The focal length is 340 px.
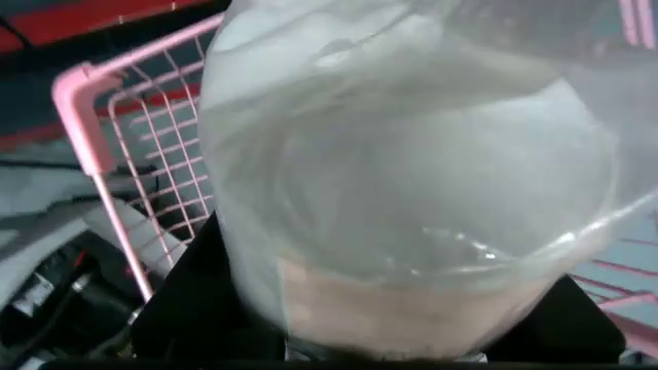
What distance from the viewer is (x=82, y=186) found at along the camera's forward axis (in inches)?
34.73

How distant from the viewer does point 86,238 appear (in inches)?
28.98

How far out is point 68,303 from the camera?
0.75 metres

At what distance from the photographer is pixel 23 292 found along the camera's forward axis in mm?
760

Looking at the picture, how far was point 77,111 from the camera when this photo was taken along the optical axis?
270mm

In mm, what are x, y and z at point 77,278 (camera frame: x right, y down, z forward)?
(-561, 206, 756)

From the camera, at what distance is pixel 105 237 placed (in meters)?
0.74

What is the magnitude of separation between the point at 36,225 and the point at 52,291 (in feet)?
0.52

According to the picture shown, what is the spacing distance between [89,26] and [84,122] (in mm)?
319

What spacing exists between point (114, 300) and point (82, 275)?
8.8cm

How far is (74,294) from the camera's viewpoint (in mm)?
757

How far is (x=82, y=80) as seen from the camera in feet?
0.88

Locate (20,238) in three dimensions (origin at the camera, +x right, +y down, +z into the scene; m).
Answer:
(-0.663, 0.113, 0.727)

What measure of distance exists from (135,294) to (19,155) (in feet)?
1.60

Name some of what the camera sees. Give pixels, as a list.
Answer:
- pack (412, 185)
